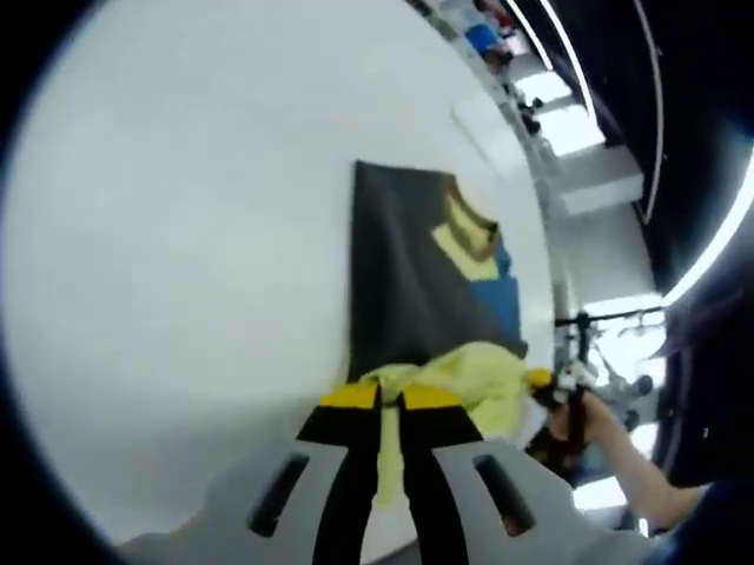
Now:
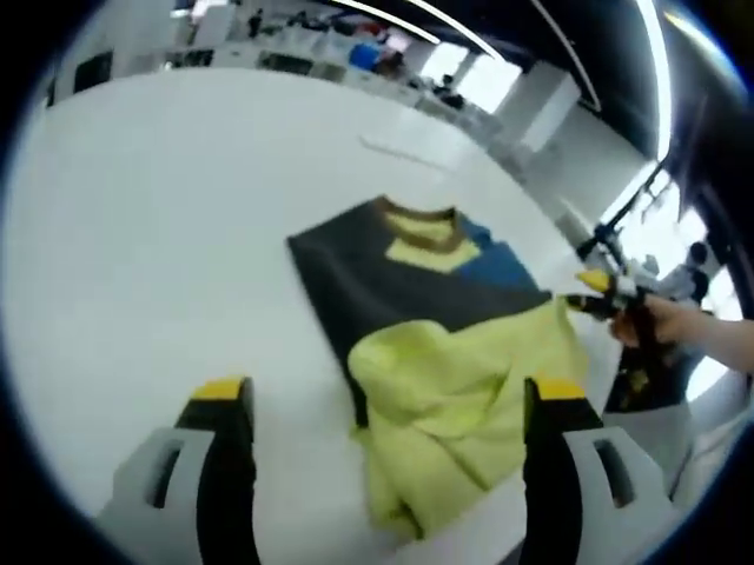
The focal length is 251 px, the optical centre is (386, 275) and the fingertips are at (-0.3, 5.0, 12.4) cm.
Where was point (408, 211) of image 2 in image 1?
[464, 202]
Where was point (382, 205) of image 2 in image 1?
[449, 184]
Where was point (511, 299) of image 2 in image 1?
[500, 334]
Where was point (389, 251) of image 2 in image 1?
[436, 230]
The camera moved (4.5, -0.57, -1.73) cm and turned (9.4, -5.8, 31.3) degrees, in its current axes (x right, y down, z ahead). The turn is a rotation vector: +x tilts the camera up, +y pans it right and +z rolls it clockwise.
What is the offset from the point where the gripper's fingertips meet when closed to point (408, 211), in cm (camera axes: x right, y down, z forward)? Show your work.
Same point in image 1: (464, 202)
Lens distortion: small
With the camera's turn undone = (464, 202) rotated by (-9.4, 5.8, -31.3) degrees = (449, 206)
Parallax in x = 449 - 408 = 41 px
Pixels from centre = 449 - 386 = 63 px
Depth = (focal length · move right - pixels from centre · move ahead) / parallax = (251 · 4.5 - 63 · (-1.73)) / 41 = (1129.5 - (-108.99)) / 41 = 1238.49 / 41 = 30.2 cm
Right of the camera ≈ 2.7 cm
Down from the camera ≈ -8.0 cm
Offset = (right, down, depth) - fingertips = (2.7, -8.0, 30.2) - (-0.3, 5.0, 12.4) = (3.0, -13.0, 17.8) cm
Would closing now pinch that exact spot? no
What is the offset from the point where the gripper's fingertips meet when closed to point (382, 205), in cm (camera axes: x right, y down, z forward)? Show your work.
Same point in image 1: (449, 184)
Lens distortion: small
With the camera's turn undone = (449, 184) rotated by (-9.4, 5.8, -31.3) degrees = (427, 200)
Parallax in x = 427 - 382 = 45 px
Pixels from centre = 427 - 386 = 41 px
Depth = (focal length · move right - pixels from centre · move ahead) / parallax = (251 · 4.5 - 41 · (-1.73)) / 45 = (1129.5 - (-70.93)) / 45 = 1200.43 / 45 = 26.7 cm
Right of the camera ≈ -0.5 cm
Down from the camera ≈ -7.7 cm
Offset = (right, down, depth) - fingertips = (-0.5, -7.7, 26.7) - (-0.3, 5.0, 12.4) = (-0.2, -12.7, 14.3) cm
Would closing now pinch that exact spot? no
